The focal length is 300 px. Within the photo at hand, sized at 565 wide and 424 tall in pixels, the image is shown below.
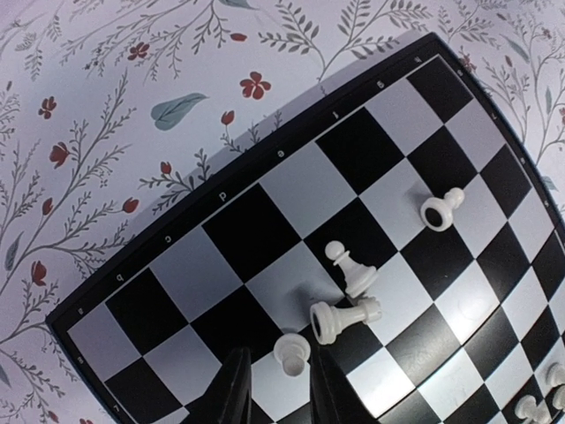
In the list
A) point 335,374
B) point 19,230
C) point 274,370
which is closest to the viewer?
point 335,374

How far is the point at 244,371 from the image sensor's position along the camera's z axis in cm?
8.4

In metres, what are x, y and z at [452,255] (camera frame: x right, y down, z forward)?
(0.083, 0.023, 0.128)

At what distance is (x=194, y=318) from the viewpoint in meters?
0.124

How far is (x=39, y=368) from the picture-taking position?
13.3 cm

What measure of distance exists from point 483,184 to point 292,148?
0.102 m

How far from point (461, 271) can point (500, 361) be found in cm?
6.5

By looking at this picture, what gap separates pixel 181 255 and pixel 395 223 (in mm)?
97

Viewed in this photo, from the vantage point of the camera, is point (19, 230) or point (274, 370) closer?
point (274, 370)

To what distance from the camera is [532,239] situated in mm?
130

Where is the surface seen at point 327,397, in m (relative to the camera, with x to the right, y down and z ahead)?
(0.012, 0.050, 0.068)

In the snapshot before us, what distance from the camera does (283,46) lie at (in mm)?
158

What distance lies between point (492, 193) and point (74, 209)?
231mm

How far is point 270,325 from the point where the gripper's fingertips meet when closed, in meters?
0.031

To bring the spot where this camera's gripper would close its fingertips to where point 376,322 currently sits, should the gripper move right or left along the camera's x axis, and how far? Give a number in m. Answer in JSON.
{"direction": "right", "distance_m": 0.043}

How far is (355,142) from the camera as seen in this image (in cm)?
13.4

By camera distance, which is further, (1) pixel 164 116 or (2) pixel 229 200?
(1) pixel 164 116

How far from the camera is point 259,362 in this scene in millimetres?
122

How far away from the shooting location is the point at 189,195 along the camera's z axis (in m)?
0.131

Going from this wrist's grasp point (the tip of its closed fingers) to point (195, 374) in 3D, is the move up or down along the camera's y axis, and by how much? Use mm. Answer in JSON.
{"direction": "down", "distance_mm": 25}

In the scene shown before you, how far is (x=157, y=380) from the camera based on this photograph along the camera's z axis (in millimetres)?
120

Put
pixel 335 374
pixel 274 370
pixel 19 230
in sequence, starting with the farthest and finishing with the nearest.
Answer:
pixel 19 230
pixel 274 370
pixel 335 374

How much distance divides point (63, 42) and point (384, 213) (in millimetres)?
243

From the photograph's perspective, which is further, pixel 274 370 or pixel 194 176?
pixel 194 176

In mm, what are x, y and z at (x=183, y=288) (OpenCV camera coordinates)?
(-43, 36, 126)

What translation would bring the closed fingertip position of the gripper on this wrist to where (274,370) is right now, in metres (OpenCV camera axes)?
(-0.003, 0.021, 0.028)

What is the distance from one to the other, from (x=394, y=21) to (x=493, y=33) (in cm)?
9.1
